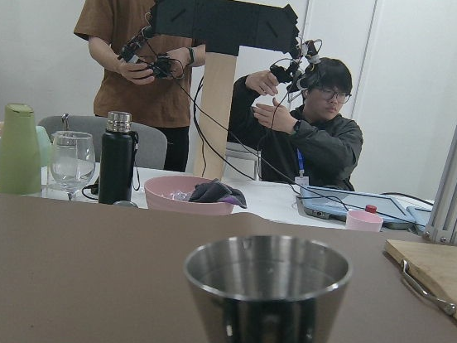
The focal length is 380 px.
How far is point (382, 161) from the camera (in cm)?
274.7
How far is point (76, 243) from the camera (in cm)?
48.2
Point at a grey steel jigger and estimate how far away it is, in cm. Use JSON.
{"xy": [268, 292], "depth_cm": 22.1}
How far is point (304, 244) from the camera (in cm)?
22.5
